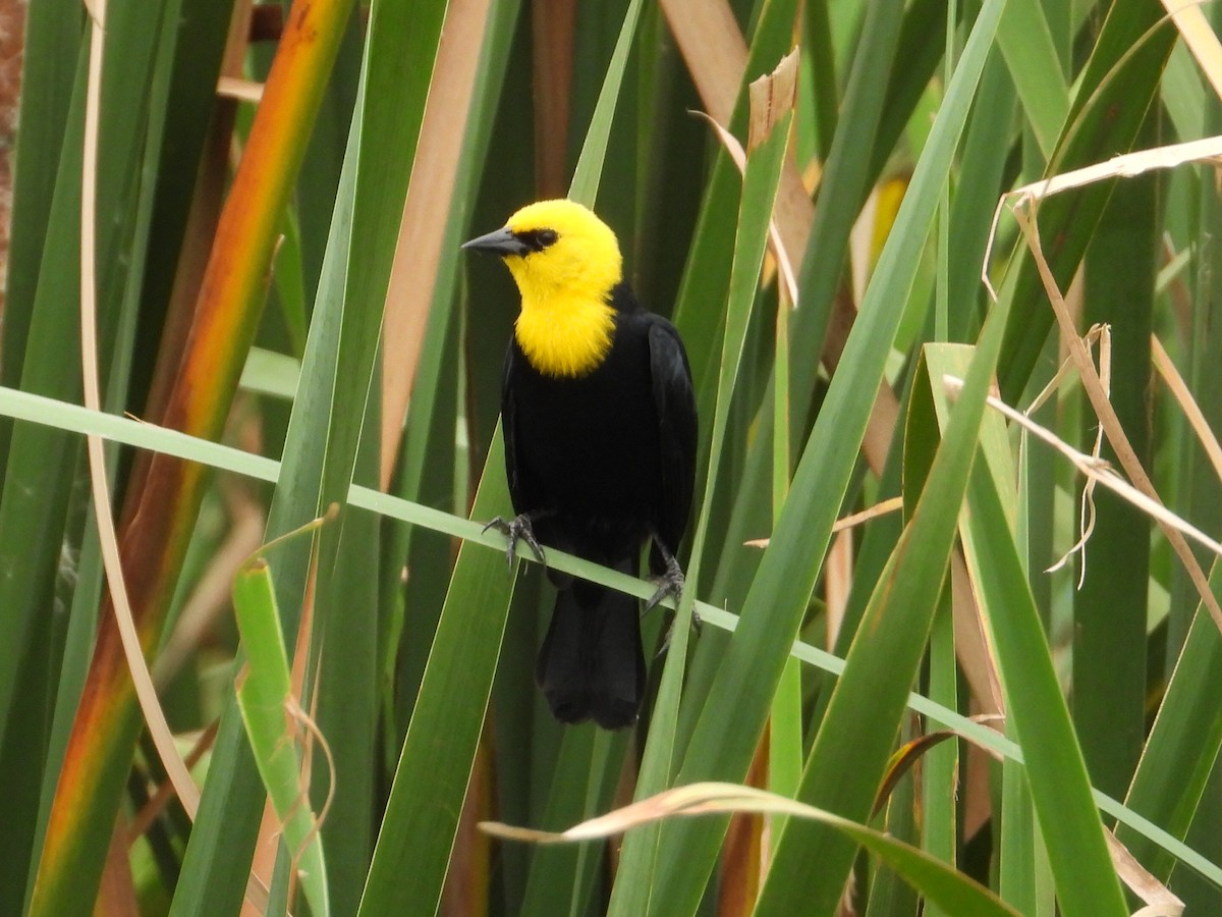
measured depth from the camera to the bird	58.1 centimeters
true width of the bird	5.6 centimeters
